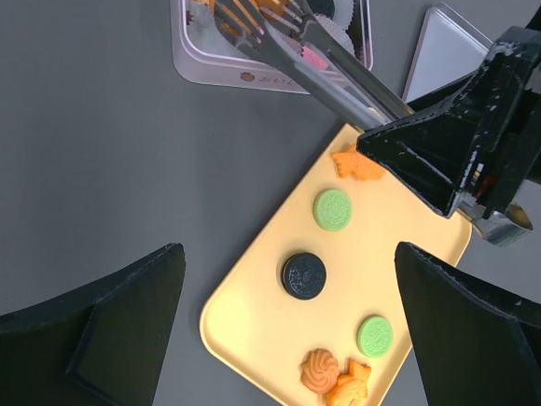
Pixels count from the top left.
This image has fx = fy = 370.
- What is the direct line distance between the tin @ (264, 77) and the point at (509, 184)? No need to be exact.
- 23 cm
- How far away from the viewer does the tin @ (264, 77) sit? No need to be exact.
- 33 cm
- Of the two, the point at (452, 334) and the point at (352, 240), which is closest to the camera?
- the point at (452, 334)
